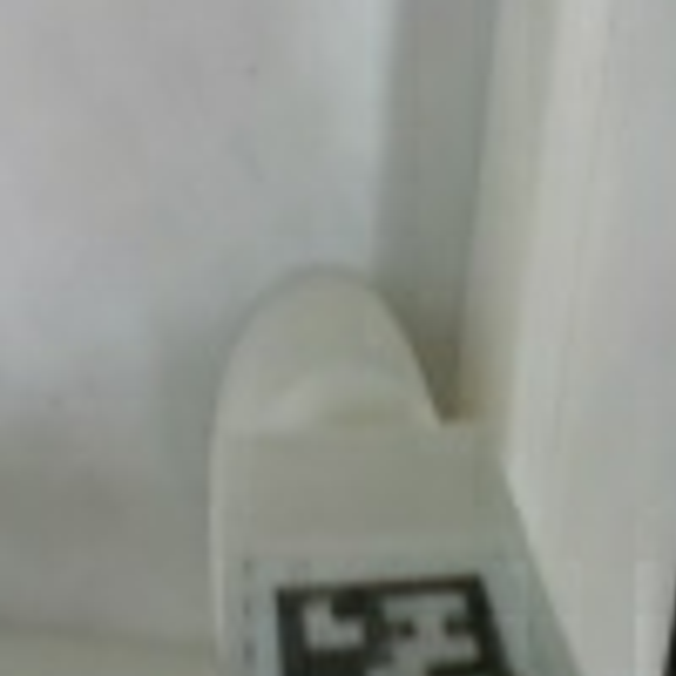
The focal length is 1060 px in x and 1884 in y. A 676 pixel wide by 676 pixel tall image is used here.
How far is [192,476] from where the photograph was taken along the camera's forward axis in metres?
0.155

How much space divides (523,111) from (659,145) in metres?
0.017

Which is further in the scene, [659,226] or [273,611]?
[659,226]

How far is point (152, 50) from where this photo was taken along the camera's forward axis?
0.145 metres

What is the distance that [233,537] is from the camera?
0.105m

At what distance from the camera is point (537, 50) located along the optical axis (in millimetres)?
133

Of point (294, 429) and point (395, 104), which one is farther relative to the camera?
point (395, 104)

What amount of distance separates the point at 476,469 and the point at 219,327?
5.0cm

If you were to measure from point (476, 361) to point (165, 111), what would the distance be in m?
0.047

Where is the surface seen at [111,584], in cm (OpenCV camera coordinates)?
(-3.3, 2.0, 15.6)

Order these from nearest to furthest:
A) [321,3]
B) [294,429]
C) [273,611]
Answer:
[273,611], [294,429], [321,3]

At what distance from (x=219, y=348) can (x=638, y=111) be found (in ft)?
0.199

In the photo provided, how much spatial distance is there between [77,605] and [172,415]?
0.021 metres

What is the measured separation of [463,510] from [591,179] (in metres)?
0.035

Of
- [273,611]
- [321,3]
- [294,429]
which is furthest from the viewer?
[321,3]

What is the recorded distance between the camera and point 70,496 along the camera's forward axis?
0.502ft

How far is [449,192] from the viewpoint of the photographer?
0.507ft

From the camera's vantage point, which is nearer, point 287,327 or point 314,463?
point 314,463

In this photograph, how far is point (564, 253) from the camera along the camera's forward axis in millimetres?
131

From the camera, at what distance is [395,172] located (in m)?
0.153

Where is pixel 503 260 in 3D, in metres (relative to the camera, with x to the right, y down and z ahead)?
(0.022, -0.006, 0.141)

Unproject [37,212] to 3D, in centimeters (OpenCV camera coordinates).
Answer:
(-4.0, -0.9, 14.6)

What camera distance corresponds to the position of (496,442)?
138 millimetres
